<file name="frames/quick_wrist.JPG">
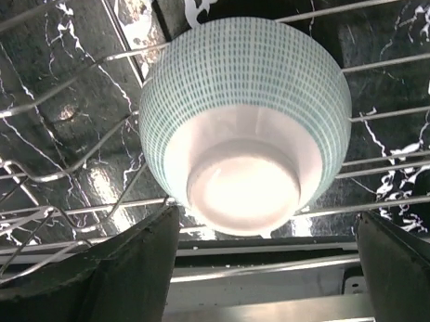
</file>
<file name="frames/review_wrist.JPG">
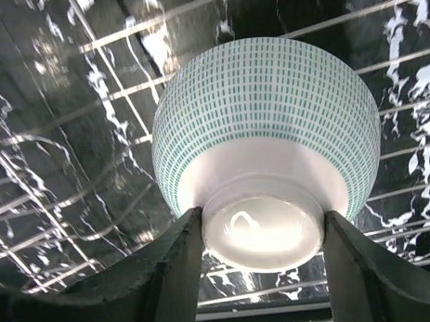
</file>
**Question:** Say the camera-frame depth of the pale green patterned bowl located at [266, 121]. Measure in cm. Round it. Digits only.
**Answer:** 13

